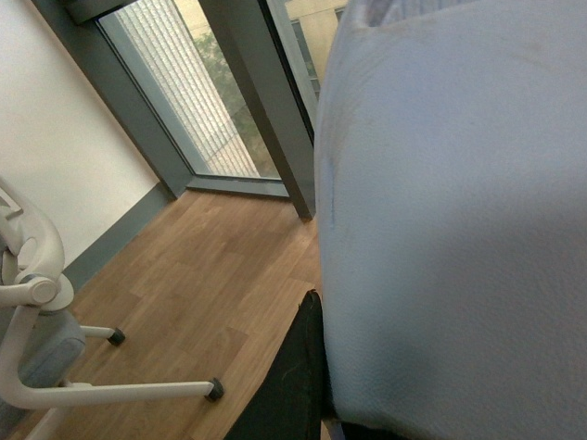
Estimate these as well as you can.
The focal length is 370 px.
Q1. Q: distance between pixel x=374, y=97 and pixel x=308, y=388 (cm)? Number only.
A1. 5.6

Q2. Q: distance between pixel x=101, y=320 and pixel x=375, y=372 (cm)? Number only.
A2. 136.5

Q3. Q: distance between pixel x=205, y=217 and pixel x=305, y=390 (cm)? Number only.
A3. 146.0

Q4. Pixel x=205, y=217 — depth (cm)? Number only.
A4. 147.6

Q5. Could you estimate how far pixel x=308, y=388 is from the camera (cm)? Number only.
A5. 6.0

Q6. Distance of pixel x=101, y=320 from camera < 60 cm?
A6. Nope

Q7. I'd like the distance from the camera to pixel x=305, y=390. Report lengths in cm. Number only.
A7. 6.0

